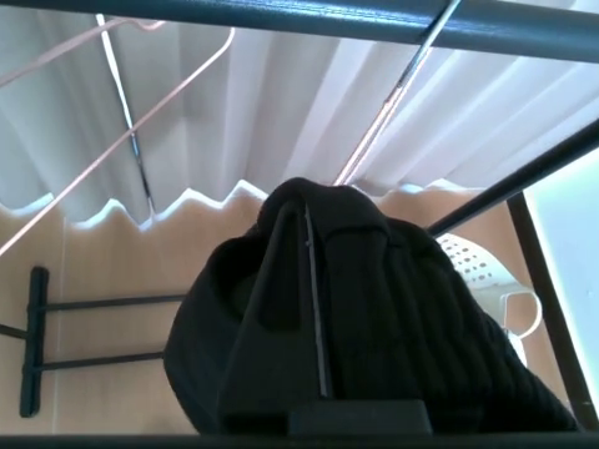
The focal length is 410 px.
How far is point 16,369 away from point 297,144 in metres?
0.976

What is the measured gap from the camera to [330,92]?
89.7 cm

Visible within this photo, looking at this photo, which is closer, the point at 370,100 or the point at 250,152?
the point at 370,100

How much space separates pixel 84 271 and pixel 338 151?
0.849m

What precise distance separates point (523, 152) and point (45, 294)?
1576mm

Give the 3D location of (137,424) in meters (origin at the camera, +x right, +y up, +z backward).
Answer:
(-0.449, -0.557, -1.122)

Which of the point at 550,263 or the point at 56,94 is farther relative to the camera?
the point at 550,263

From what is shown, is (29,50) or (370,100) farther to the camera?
(370,100)

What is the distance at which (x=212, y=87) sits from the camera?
2.705ft

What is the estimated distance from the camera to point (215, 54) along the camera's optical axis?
0.734 metres

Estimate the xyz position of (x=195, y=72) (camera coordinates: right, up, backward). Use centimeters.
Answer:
(-20.0, 29.2, -78.2)

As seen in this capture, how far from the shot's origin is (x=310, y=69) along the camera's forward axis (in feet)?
2.721

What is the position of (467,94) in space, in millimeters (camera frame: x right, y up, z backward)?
(414, 322, -1011)

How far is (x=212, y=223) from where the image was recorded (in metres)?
1.387

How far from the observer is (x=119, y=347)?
3.864 ft

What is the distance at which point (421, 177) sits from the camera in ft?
4.936

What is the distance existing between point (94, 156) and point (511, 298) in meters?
1.226

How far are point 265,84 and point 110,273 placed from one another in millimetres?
770

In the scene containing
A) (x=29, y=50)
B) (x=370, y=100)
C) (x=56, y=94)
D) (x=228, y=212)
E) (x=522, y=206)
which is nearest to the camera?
(x=29, y=50)

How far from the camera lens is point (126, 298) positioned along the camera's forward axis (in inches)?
48.12

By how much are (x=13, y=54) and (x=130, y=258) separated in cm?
72.3

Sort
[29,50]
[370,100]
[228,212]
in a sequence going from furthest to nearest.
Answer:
[228,212] → [370,100] → [29,50]

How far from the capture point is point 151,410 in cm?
114.2
